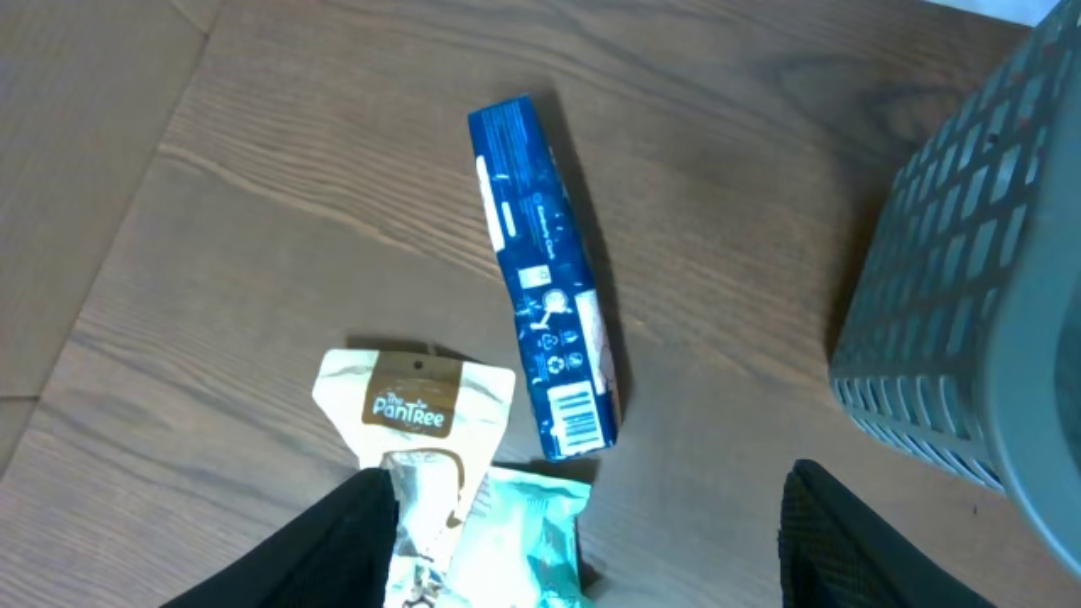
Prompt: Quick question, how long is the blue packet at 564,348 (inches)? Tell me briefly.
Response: It comes to about 10.3 inches.

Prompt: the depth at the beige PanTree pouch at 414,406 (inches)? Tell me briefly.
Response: I'd estimate 16.7 inches.

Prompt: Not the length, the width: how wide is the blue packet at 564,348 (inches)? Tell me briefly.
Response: Maybe 2.4 inches.

